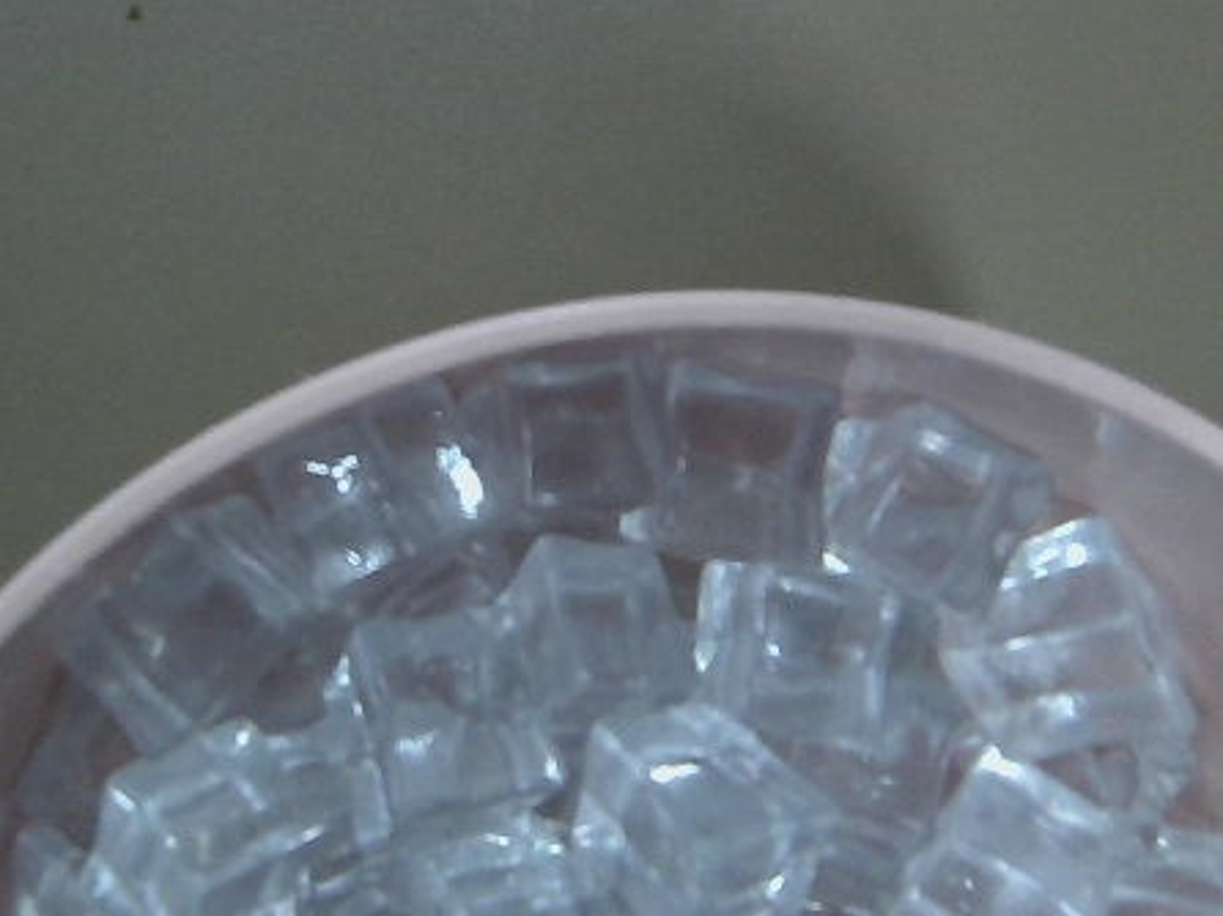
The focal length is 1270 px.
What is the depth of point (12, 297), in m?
0.215
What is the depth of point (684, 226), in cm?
22.1
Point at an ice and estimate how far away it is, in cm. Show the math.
Location: (930, 500)
Endpoints: (830, 450), (1011, 549)
Apparent span = √((1011 - 830)² + (549 - 450)²) = 206 px
Real span ≈ 2.6 cm
Distance = focal length · real span / apparent span = 1270 · 2.6 / 206 = 16.0 cm
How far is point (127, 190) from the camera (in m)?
0.215
